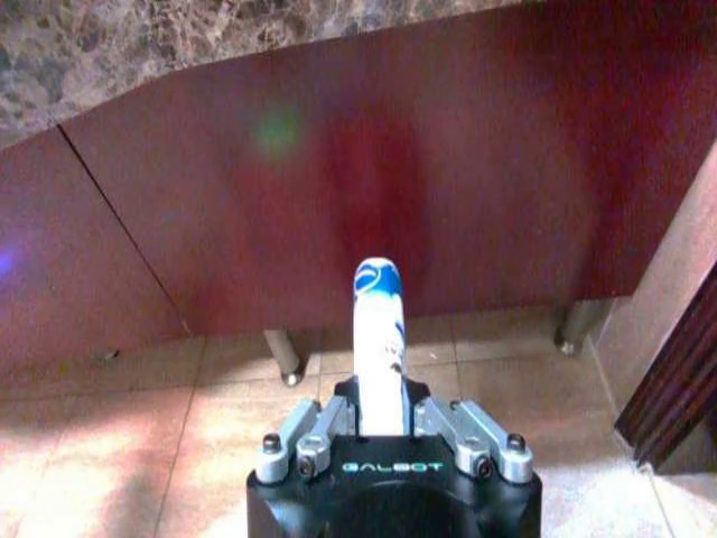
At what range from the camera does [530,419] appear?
2.408ft

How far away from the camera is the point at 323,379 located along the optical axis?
85.1 centimetres

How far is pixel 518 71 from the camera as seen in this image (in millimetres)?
403

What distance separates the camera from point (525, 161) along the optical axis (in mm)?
471

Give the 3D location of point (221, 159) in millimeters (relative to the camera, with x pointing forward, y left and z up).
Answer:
(470, 179, 113)

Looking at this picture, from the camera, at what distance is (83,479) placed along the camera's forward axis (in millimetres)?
806

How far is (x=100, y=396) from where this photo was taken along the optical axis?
0.918 m

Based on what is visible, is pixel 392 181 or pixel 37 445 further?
pixel 37 445

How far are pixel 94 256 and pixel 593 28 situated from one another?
2.316 feet

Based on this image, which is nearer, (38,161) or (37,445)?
(38,161)

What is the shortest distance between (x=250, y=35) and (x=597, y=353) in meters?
0.802

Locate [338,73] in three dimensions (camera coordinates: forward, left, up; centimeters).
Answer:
(40.6, 2.4, 17.0)

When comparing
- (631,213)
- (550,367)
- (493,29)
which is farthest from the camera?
(550,367)

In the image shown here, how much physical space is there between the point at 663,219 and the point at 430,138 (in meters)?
0.373

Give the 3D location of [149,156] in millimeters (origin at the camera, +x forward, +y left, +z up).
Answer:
(467, 271, 116)

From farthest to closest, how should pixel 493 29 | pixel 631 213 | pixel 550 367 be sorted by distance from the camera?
pixel 550 367, pixel 631 213, pixel 493 29

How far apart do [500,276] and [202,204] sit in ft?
1.519

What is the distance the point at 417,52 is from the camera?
0.392 m

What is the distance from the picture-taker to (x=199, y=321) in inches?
25.95

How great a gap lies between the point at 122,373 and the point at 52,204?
1.770 feet

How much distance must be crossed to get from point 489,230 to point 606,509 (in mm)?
441

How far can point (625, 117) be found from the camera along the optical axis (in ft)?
1.424

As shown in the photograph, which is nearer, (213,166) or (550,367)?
(213,166)
